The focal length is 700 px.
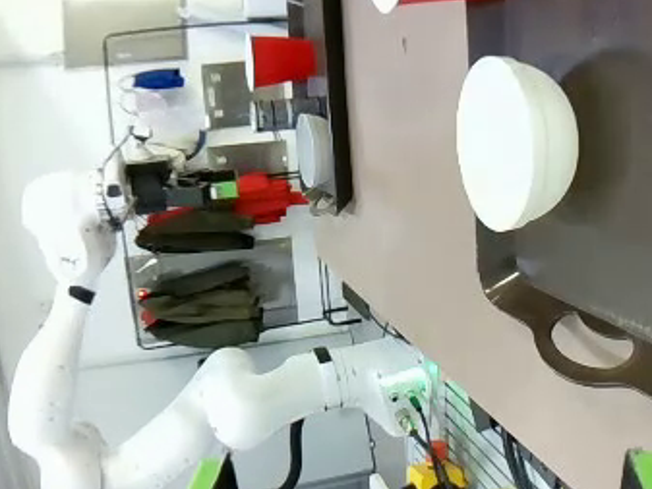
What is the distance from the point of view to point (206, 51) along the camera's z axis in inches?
170.96

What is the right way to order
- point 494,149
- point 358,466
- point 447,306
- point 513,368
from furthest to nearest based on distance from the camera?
point 358,466 → point 447,306 → point 513,368 → point 494,149

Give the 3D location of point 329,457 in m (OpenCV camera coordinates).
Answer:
(0.007, 1.620, 5.204)

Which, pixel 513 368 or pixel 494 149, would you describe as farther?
pixel 513 368

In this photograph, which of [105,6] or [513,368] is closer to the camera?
[513,368]

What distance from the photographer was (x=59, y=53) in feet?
13.749

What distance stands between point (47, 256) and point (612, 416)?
889 millimetres

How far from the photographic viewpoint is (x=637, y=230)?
377 mm

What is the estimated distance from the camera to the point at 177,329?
470.4 centimetres

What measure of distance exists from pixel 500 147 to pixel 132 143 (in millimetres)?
768

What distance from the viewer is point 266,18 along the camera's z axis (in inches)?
167.54

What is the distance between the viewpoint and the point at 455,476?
1.112 metres

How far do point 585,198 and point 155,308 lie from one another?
451.2 centimetres

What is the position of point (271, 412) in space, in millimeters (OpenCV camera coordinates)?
(-95, 282, 1160)

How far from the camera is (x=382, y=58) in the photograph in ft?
2.704

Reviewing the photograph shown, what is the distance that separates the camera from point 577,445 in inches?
18.85

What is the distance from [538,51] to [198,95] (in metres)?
4.071

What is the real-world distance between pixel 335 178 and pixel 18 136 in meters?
3.847

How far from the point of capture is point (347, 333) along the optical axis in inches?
206.83

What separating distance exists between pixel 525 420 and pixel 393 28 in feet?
1.495

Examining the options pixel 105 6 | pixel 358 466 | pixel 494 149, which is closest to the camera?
pixel 494 149

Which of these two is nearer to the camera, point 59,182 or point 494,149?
point 494,149

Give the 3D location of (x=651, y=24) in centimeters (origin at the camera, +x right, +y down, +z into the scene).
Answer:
(17.3, -12.2, 33.9)
